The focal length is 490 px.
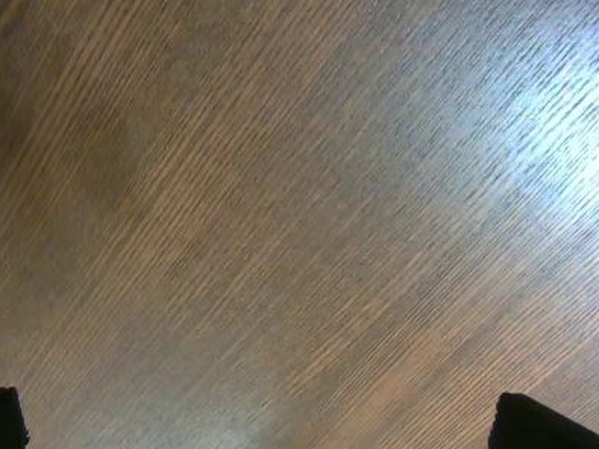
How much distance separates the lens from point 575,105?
20.7 centimetres

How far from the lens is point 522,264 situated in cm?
23.4

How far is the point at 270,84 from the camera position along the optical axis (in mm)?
191

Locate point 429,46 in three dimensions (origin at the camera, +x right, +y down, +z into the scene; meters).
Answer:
(0.049, -0.067, 0.192)

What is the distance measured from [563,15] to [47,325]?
25.2 cm

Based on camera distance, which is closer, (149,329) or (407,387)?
(149,329)

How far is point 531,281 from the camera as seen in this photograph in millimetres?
237

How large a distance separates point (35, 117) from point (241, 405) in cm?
16.8

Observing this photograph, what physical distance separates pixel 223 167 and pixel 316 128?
0.041m

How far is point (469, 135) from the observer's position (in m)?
0.207

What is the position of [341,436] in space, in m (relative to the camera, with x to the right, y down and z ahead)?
(0.022, 0.114, 0.265)

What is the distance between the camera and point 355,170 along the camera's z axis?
8.20 inches

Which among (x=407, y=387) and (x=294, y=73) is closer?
(x=294, y=73)

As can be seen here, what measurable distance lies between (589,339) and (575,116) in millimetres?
114

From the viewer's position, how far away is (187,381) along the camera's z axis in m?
0.242

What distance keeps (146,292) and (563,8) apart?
20.3cm

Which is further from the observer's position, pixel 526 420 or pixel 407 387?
pixel 407 387

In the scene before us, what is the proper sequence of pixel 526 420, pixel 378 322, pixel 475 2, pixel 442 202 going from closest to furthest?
pixel 526 420
pixel 475 2
pixel 442 202
pixel 378 322

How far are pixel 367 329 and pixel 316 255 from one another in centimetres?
4.8

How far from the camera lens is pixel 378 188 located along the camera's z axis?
21.2 cm

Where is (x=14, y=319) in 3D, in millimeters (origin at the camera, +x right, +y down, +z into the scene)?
(-135, 45, 219)

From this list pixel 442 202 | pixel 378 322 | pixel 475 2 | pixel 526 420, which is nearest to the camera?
pixel 526 420

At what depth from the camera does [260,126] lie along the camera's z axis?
19.7 cm
